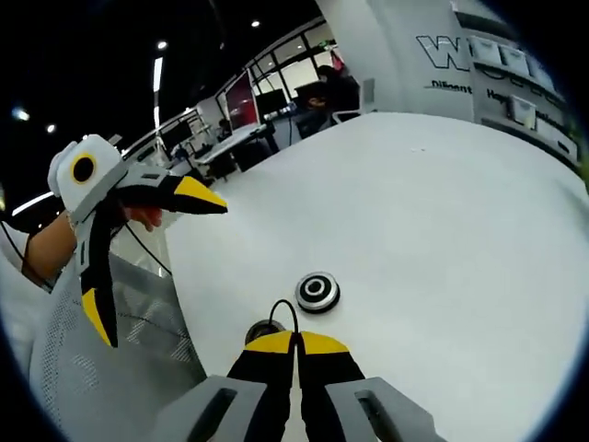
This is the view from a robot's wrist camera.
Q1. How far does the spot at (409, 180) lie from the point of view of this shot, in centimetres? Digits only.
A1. 29.2

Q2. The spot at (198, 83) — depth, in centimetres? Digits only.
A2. 277.4

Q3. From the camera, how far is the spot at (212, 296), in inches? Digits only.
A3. 9.3

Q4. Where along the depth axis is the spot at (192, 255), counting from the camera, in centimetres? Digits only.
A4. 32.9

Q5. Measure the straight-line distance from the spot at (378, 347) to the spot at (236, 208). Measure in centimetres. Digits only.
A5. 37.3

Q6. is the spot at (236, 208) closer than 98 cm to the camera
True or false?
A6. true

